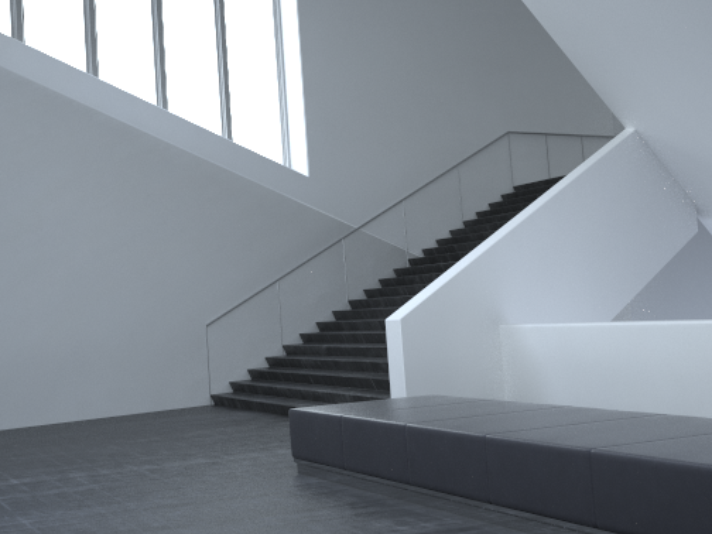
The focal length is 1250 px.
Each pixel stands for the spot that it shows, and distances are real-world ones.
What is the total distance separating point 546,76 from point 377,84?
4722 millimetres

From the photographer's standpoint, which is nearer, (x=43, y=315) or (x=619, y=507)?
(x=619, y=507)

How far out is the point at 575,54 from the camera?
56.6 ft

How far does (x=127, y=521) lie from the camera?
30.3ft

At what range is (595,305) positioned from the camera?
56.2 ft

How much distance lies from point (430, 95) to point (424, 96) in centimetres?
16

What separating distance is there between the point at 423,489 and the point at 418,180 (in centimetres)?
1478

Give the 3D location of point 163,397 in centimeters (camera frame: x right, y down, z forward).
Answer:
(-302, 203, 1967)

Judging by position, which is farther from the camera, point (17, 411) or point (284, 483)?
point (17, 411)

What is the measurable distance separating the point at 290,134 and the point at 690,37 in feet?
29.9

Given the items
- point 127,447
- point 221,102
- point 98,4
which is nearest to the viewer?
point 127,447

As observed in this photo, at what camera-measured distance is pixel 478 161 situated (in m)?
24.6

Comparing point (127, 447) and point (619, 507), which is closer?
point (619, 507)

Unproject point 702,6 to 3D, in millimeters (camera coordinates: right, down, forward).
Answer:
(3786, -2852, 13728)

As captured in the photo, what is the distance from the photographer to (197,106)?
21.1 meters

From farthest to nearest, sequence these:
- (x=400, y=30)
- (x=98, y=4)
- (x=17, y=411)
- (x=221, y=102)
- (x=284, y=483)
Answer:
(x=400, y=30) → (x=221, y=102) → (x=98, y=4) → (x=17, y=411) → (x=284, y=483)

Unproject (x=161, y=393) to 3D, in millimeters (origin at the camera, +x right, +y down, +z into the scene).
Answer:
(-3038, 1967, 19654)

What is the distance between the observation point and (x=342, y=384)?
17.3m

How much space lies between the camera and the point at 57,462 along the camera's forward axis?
525 inches

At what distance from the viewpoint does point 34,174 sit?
1845 cm

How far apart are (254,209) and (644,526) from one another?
14.7 metres

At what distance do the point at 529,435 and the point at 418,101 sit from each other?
16148mm

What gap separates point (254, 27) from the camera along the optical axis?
22.0 metres
